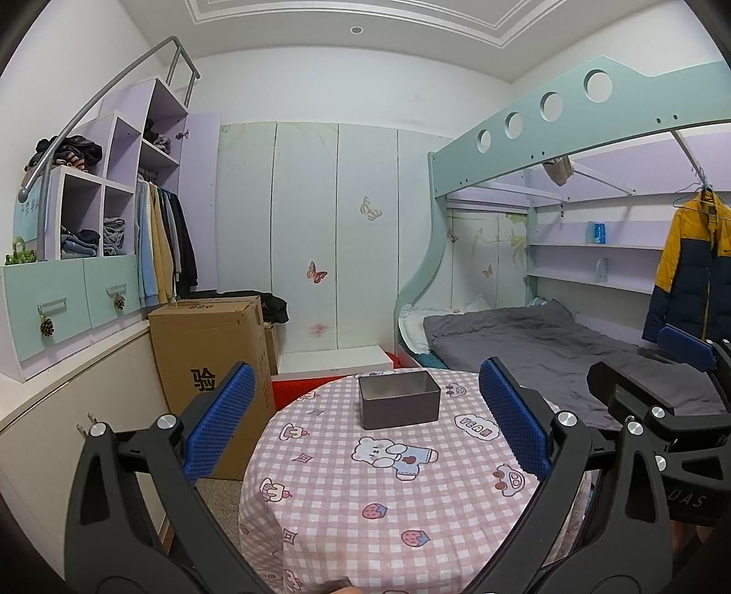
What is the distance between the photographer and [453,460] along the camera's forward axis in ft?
1.154

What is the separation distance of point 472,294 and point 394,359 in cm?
72.6

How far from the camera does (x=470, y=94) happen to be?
181.3cm

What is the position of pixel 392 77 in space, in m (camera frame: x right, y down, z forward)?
(0.182, -1.481, 1.663)

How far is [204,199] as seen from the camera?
1.405m

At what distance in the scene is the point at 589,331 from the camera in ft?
4.299

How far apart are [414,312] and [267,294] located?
909mm

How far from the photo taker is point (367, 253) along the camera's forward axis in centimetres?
173.5

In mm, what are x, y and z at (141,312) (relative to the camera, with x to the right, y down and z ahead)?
(-975, 134, 926)

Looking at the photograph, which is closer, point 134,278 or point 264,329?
point 134,278

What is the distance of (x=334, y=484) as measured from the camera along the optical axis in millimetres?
316

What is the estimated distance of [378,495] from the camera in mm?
293

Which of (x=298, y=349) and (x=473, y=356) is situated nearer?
(x=473, y=356)

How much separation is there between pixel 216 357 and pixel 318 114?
60.65 inches

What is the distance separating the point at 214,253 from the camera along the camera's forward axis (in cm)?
146.4

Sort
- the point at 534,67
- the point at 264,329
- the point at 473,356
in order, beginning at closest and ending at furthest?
the point at 473,356
the point at 264,329
the point at 534,67

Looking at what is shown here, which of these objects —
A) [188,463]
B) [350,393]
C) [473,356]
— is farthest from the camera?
[473,356]

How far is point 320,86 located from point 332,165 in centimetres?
61.1

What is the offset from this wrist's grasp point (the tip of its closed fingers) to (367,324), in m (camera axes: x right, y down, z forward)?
(-0.003, 0.237, 1.652)

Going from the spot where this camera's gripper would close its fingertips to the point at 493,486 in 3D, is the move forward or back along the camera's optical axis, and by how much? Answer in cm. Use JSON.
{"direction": "forward", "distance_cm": 15.1}

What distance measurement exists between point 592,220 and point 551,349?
0.959m

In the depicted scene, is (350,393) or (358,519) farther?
(350,393)

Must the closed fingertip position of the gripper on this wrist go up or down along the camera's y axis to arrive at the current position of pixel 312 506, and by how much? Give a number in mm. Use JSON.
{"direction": "down", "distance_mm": 251}

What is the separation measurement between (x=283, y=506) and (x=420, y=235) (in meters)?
1.702

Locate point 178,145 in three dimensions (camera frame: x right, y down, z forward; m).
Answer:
(-1.153, -0.833, 1.290)

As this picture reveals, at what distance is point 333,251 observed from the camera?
1.688 metres

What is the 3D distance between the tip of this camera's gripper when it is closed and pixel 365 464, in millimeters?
331
